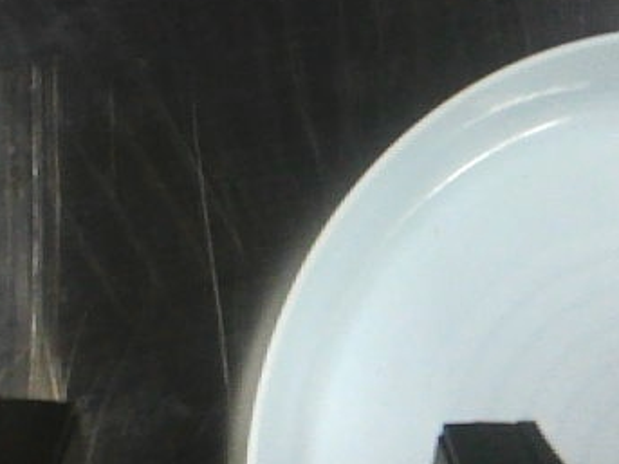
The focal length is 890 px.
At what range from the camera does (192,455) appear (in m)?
0.177

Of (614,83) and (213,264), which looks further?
(614,83)

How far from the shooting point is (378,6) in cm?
19.6

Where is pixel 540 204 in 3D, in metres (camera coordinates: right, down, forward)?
(0.049, -0.006, 0.197)

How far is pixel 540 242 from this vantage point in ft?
0.639

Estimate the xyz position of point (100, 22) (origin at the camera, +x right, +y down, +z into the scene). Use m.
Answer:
(-0.042, -0.042, 0.180)

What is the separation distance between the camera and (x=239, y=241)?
0.180m

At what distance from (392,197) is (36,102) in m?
0.075

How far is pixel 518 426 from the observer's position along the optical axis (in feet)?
0.364

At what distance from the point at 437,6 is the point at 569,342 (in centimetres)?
7.8

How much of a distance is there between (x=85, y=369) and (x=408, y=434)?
6.5 centimetres

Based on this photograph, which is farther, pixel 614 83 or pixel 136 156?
pixel 614 83

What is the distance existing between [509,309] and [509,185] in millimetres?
27

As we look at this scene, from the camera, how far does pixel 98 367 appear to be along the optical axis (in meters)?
0.173

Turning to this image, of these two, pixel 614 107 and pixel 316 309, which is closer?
pixel 316 309

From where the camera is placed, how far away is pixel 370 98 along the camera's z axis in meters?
0.193

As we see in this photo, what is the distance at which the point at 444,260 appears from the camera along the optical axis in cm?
19.1

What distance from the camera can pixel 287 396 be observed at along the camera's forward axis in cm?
17.1

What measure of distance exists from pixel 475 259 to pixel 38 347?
0.301 ft

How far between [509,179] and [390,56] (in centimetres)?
3.7

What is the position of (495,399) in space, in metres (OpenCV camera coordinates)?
(0.038, 0.035, 0.187)
